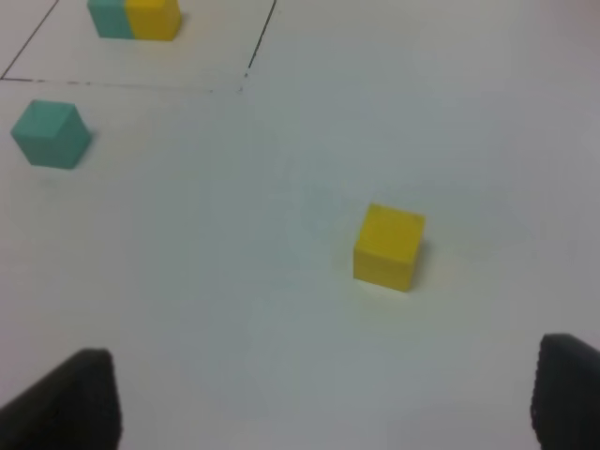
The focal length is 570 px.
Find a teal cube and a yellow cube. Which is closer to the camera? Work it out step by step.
Teal cube: at (52, 134), depth ≈ 45.5 cm
Yellow cube: at (389, 246), depth ≈ 37.2 cm
Depths: 37.2 < 45.5
Closer to the camera: yellow cube
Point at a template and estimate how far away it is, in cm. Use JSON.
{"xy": [136, 17], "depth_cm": 56.3}
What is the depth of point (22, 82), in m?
0.55
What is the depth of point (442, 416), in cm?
33.5
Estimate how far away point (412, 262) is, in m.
0.36
